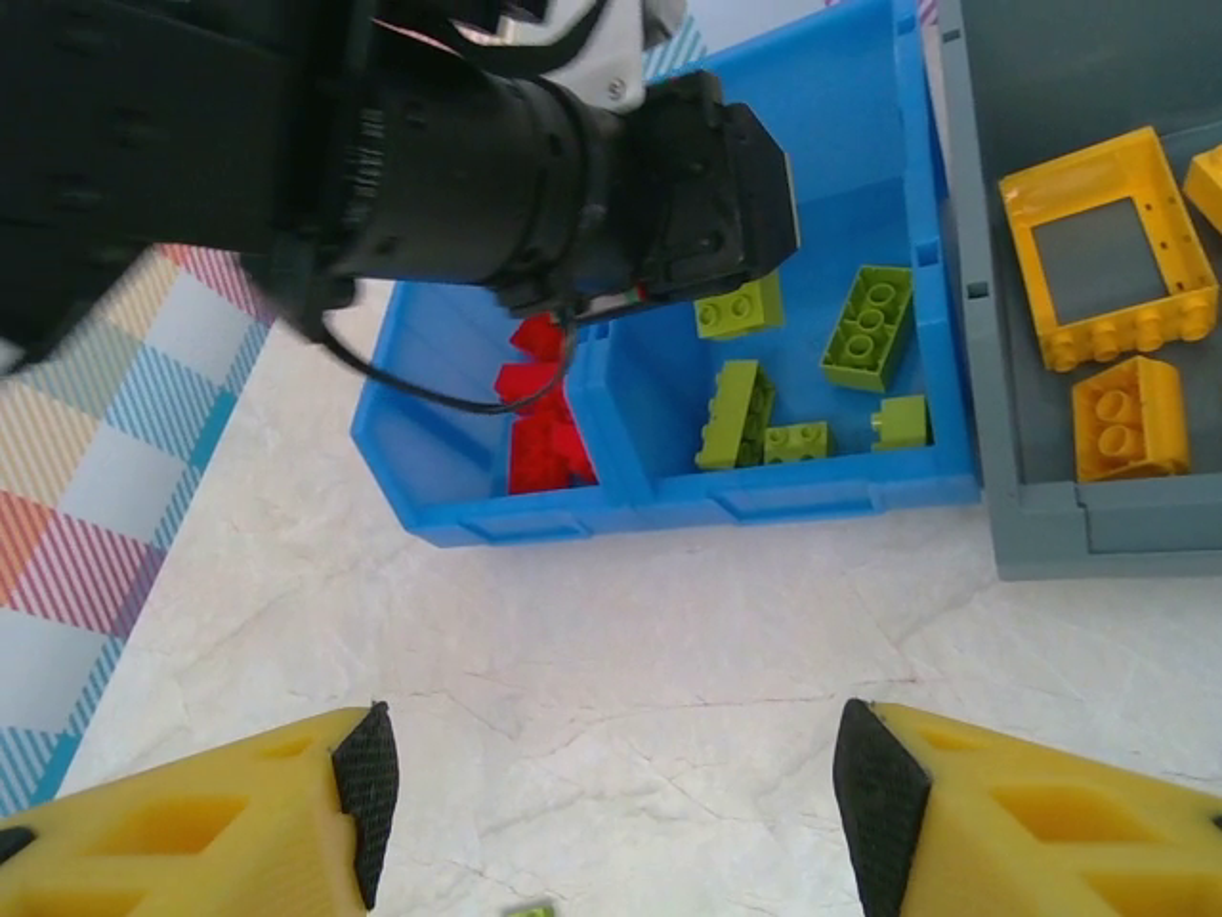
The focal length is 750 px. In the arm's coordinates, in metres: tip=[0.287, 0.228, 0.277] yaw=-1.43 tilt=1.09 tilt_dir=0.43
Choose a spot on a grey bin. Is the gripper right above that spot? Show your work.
Grey bin: at (1051, 77)
Going straight down, the gripper lands at: (932, 865)
Error right in the picture ≈ 0.135 m
Error up in the picture ≈ 0.322 m
Picture right, in the arm's axes = (cos(yaw), sin(yaw)) = (cos(-1.43), sin(-1.43)) = (0.140, -0.990)
Picture up, in the arm's axes = (-sin(yaw), cos(yaw)) = (0.990, 0.140)
Move = error right · picture right + error up · picture up = 0.135 · (0.140, -0.990) + 0.322 · (0.990, 0.140) = (0.338, -0.089) m
Goal = tip + move = (0.287, 0.228) + (0.338, -0.089) = (0.625, 0.139) m
Length of the move = √(0.338² + (-0.089)²) = 0.350 m
Lined up (within 0.02 m)? 0.350 ≥ 0.02, so no
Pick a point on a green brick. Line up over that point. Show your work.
Green brick: at (863, 354)
Going straight down, the gripper lands at: (932, 865)
Error right in the picture ≈ 0.021 m (measured parallel to the ground, though from here the point appears left of the landing spot)
Error up in the picture ≈ 0.224 m
Picture right, in the arm's axes = (cos(yaw), sin(yaw)) = (cos(-1.43), sin(-1.43)) = (0.140, -0.990)
Picture up, in the arm's axes = (-sin(yaw), cos(yaw)) = (0.990, 0.140)
Move = error right · picture right + error up · picture up = 0.021 · (0.140, -0.990) + 0.224 · (0.990, 0.140) = (0.225, 0.011) m
Goal = tip + move = (0.287, 0.228) + (0.225, 0.011) = (0.512, 0.239) m
Length of the move = √(0.225² + 0.011²) = 0.225 m
Lined up before the move (within 0.02 m)? 0.225 ≥ 0.02, so no
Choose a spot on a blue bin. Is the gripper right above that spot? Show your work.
Blue bin: at (833, 81)
Going straight down, the gripper lands at: (932, 865)
Error right in the picture ≈ 0.043 m (measured parallel to the ground, though from here the point appears left of the landing spot)
Error up in the picture ≈ 0.356 m
Picture right, in the arm's axes = (cos(yaw), sin(yaw)) = (cos(-1.43), sin(-1.43)) = (0.140, -0.990)
Picture up, in the arm's axes = (-sin(yaw), cos(yaw)) = (0.990, 0.140)
Move = error right · picture right + error up · picture up = 0.043 · (0.140, -0.990) + 0.356 · (0.990, 0.140) = (0.358, 0.007) m
Goal = tip + move = (0.287, 0.228) + (0.358, 0.007) = (0.645, 0.235) m
Length of the move = √(0.358² + 0.007²) = 0.358 m
Lined up (within 0.02 m)? 0.358 ≥ 0.02, so no
